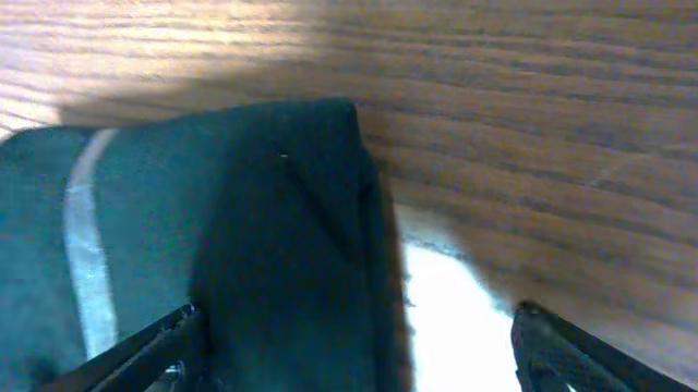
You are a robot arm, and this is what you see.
Input: How much reach is still needed along the approach axis to get level with the dark-green cloth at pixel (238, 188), in cm? A rough figure will do.
Output: 1 centimetre.
Input: Should the TCP slide left or right to align with the dark-green cloth?
A) left B) right
Output: A) left
Input: Tell me the up/down offset of the dark-green cloth relative to the end effector's line of sight in the wrist image.
A) up: 3 centimetres B) down: 3 centimetres
Output: A) up: 3 centimetres
